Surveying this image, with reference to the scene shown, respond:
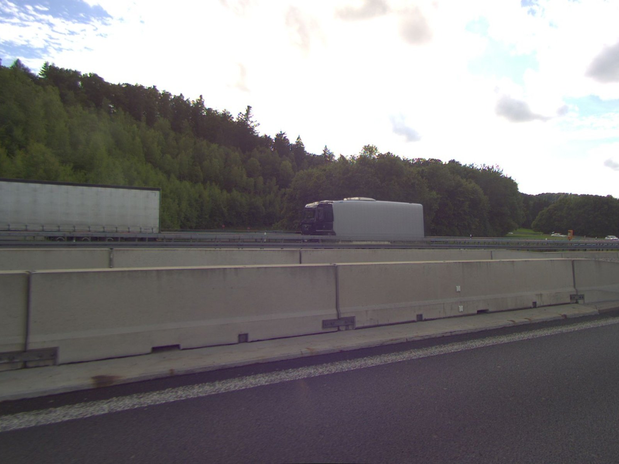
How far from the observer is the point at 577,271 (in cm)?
832

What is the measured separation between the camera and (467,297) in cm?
662

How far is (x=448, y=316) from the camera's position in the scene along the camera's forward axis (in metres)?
6.30

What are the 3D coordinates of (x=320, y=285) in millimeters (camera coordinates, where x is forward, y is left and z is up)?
(5425, -173, -740)

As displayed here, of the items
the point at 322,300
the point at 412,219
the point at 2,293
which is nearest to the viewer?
the point at 2,293

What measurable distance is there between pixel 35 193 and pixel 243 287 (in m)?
24.2

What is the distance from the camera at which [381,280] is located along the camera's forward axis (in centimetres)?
590

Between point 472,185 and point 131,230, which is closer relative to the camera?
point 131,230

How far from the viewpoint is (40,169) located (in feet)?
110

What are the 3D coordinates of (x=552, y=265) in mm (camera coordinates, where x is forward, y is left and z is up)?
(7900, -5209, -698)

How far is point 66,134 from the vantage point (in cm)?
5275

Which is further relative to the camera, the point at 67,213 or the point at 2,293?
the point at 67,213

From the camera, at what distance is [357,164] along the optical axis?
183ft

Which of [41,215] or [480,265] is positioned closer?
[480,265]

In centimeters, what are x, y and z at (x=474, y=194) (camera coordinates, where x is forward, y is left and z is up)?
(7053, -3123, 679)

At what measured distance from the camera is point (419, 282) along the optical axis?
6.24 meters

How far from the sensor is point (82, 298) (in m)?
4.16

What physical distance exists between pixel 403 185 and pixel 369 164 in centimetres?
610

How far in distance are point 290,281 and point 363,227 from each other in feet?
85.9

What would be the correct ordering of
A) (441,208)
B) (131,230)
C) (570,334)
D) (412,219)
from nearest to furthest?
1. (570,334)
2. (131,230)
3. (412,219)
4. (441,208)

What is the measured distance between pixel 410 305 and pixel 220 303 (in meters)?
3.03

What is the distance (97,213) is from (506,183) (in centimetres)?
7689

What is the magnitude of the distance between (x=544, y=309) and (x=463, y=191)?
221 feet
